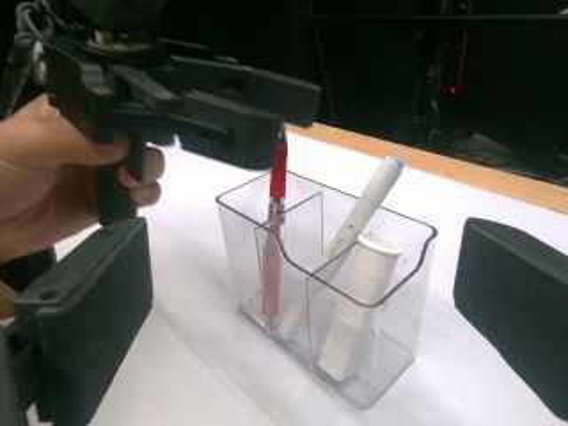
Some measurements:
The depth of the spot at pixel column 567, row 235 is 0.366 m.
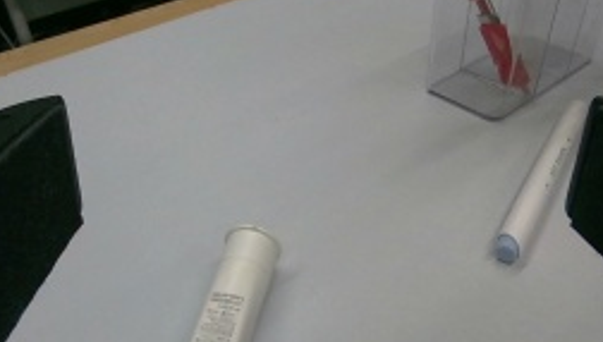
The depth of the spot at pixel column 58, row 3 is 1.680 m.
